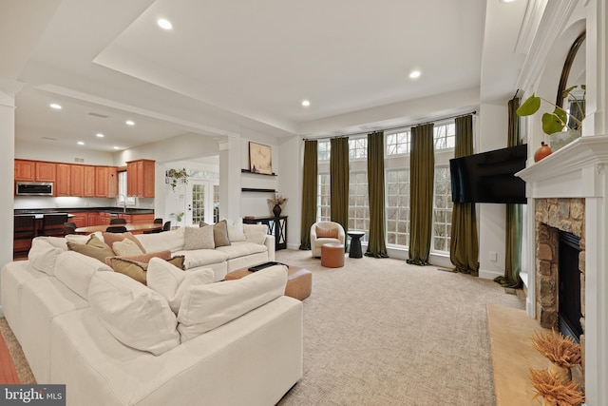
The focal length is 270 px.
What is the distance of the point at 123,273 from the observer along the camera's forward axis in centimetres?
182

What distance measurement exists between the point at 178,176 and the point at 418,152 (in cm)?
656

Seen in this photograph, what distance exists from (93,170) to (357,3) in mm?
9386

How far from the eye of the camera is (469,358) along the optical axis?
2.18m

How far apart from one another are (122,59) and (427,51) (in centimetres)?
372

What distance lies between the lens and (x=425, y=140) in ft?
16.8

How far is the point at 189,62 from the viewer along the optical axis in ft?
11.5

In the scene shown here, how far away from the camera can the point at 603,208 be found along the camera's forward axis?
1.25m

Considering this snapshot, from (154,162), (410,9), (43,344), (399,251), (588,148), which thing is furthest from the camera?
(154,162)

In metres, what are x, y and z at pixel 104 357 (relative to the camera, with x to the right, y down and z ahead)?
(-0.89, 0.69, 1.19)

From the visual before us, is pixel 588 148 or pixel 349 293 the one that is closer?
pixel 588 148

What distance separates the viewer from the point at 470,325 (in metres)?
2.75

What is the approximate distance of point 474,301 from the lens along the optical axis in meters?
3.36

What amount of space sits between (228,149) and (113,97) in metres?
2.12

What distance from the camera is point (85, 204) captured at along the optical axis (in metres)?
8.78

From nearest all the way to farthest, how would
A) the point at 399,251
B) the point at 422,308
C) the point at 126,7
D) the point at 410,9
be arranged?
the point at 126,7, the point at 410,9, the point at 422,308, the point at 399,251

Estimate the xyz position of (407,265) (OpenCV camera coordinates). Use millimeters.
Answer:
(1953, 1188, 5105)

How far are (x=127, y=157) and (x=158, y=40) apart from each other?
6847 mm

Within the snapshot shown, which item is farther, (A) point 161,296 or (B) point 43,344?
(B) point 43,344

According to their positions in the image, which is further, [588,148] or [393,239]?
[393,239]

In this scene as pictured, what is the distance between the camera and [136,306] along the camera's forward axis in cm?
123

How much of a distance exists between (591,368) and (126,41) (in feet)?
15.2

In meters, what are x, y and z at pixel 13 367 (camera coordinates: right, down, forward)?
(-2.15, 1.22, 2.00)
